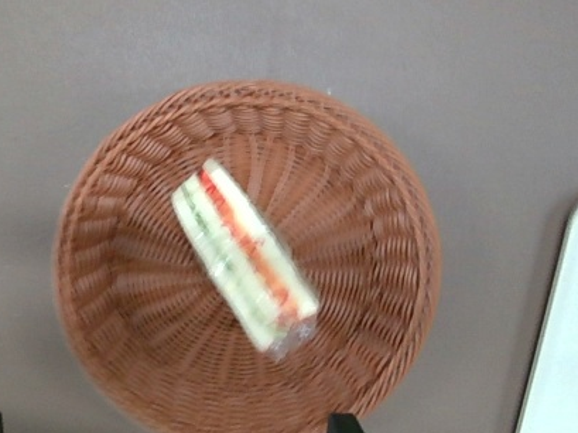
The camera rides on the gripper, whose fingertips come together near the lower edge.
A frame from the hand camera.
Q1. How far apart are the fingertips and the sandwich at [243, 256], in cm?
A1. 21.3

